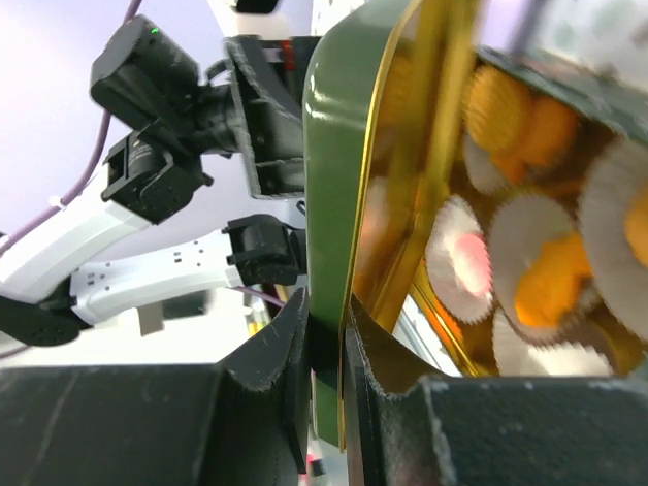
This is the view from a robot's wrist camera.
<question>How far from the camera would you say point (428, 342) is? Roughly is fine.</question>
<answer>15 in</answer>
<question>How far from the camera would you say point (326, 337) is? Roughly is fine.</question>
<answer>5 in</answer>
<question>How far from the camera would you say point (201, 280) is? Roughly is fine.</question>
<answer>20 in</answer>
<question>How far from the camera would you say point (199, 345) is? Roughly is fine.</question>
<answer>113 in</answer>
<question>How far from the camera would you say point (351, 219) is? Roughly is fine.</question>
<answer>4 in</answer>
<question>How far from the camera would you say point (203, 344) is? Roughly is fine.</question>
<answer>113 in</answer>
